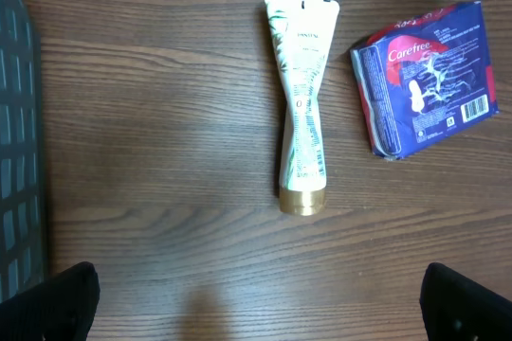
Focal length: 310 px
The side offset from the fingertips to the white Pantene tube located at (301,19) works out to 4.3 centimeters to the right.
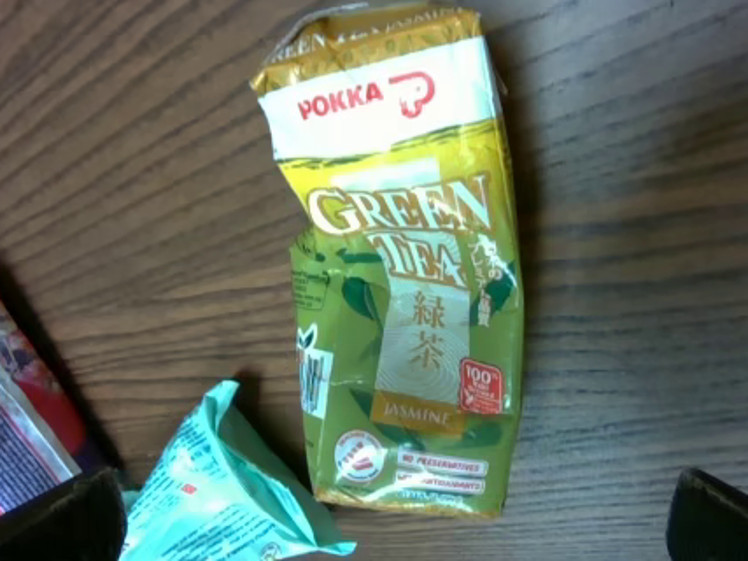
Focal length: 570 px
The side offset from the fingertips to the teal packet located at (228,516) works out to 6.1 centimeters to the left.
